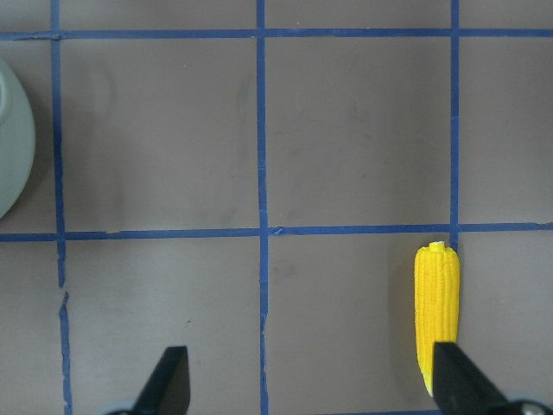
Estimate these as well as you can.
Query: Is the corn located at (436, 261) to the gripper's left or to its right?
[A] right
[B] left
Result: A
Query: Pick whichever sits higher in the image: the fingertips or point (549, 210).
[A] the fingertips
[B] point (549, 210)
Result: B
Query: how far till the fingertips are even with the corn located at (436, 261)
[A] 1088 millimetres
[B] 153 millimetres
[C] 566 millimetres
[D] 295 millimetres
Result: D
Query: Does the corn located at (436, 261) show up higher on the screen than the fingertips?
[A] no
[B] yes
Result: B
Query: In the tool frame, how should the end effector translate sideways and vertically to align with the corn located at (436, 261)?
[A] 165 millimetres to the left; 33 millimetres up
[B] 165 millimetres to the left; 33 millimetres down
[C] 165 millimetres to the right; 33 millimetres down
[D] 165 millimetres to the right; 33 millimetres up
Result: C
